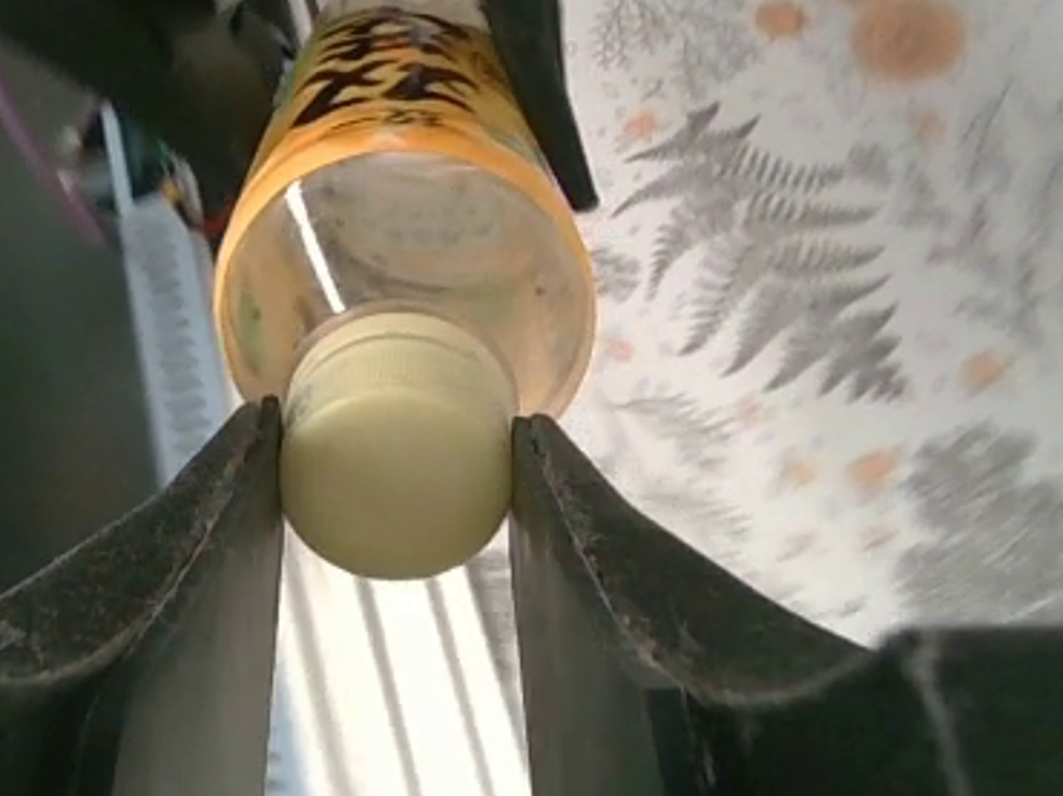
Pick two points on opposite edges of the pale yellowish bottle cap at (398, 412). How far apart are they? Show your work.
True size: about 3.4 cm
Opposite edges: (390, 579), (404, 310)
Size in the image = sqrt((404 - 390)^2 + (579 - 310)^2) = 269 px
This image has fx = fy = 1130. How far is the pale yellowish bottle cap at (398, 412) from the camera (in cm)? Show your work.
Distance = focal length * true size / size in the image = 1130 * 3.4 / 269 = 14.3 cm
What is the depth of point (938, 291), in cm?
45.8
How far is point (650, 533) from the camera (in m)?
0.100
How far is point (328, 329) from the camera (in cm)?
14.9
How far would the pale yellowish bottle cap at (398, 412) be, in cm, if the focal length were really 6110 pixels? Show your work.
Distance = focal length * true size / size in the image = 6110 * 3.4 / 269 = 77.2 cm
